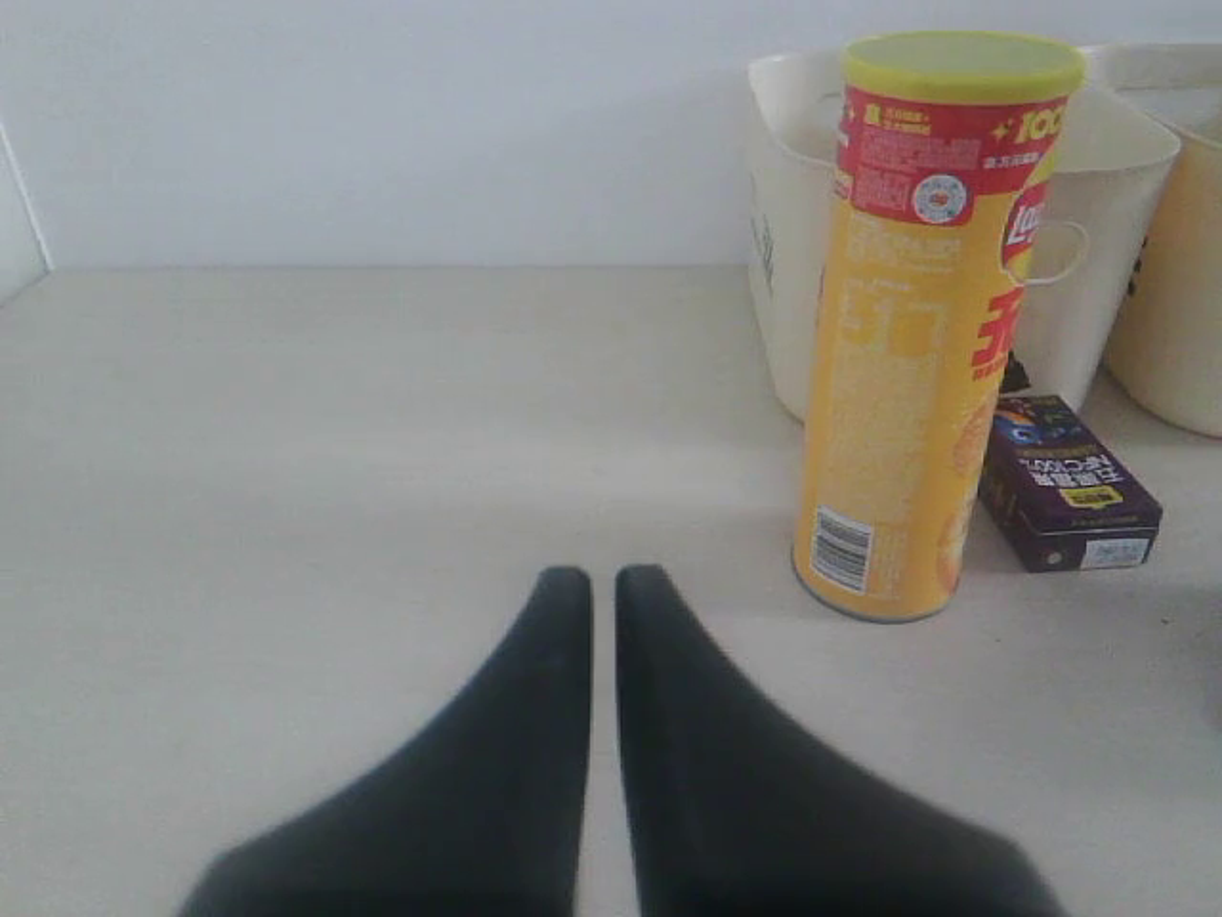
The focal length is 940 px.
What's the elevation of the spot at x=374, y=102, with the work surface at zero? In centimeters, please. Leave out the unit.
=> 11.7
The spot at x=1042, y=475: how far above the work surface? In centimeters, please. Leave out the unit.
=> 3.5
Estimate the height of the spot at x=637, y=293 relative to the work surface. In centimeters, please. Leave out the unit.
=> 0.0
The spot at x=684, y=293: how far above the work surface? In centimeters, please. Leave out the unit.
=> 0.0
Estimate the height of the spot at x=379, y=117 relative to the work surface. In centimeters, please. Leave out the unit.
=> 10.8
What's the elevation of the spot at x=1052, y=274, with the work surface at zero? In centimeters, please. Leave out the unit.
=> 9.4
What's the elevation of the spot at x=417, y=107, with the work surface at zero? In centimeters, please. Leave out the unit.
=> 11.3
